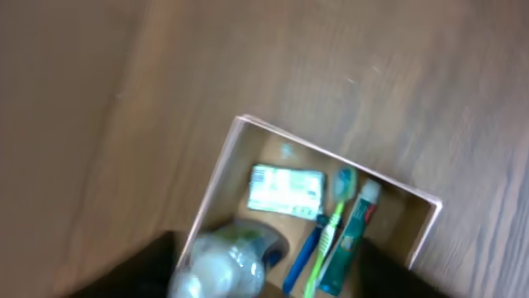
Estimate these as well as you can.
Relative to the gripper, is the tube at (354, 236) on the left?
A) Yes B) No
B) No
My fingers vs the packet at (284, 190): how far apart, left to right?
A) left by 0.9 inches B) right by 0.9 inches
B) right by 0.9 inches
How far to go forward till I'm level with the tube at (354, 236)?
A) 6.2 inches B) 13.2 inches C) 28.1 inches
A) 6.2 inches
Must the jaws be moved left so they line up with the container at (216, 179)?
A) Yes B) No
A) Yes
Determine if the end effector, advanced 4 inches along its pointing direction, would still be short of the container at (216, 179).
A) Yes B) No
A) Yes
